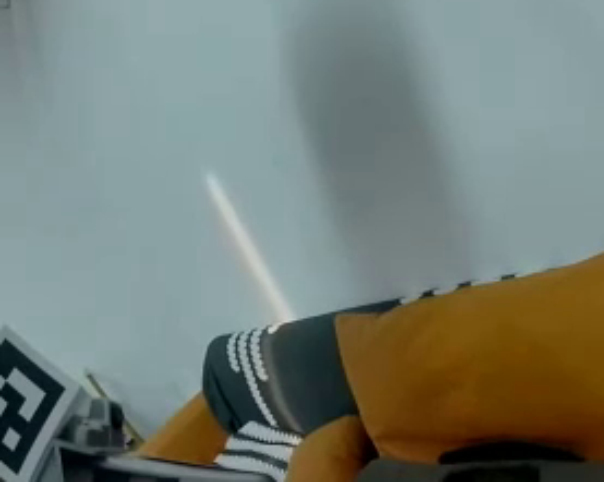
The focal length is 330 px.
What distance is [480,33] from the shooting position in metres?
0.323

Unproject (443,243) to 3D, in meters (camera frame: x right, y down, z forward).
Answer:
(0.192, -0.002, 0.434)

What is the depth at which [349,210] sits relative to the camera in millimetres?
533

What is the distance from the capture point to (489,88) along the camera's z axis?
33.3cm

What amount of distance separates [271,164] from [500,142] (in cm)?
39.1

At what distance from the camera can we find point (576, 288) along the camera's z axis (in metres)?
0.218

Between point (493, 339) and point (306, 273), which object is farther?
point (306, 273)

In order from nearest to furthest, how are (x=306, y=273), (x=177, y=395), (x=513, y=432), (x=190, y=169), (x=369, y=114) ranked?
1. (x=513, y=432)
2. (x=369, y=114)
3. (x=306, y=273)
4. (x=190, y=169)
5. (x=177, y=395)

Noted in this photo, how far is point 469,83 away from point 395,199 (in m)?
0.185

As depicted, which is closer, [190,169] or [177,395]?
[190,169]

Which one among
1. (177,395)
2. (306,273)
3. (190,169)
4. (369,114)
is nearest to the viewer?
(369,114)

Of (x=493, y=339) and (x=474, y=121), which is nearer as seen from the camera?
(x=493, y=339)

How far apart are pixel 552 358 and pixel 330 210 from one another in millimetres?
412

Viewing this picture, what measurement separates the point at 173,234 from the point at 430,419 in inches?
33.52

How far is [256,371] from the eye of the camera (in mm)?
818

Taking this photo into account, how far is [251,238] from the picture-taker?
737 millimetres

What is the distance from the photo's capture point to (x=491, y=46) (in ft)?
1.045

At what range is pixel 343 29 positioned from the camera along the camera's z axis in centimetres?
44.4

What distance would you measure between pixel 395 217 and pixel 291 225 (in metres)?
0.224

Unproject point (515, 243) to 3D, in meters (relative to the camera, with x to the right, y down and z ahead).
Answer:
(0.261, -0.007, 0.357)

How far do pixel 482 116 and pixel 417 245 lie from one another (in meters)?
0.201

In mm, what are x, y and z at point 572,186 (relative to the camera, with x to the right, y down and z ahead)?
(289, -79, 290)

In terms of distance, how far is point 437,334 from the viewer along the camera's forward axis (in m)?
0.318
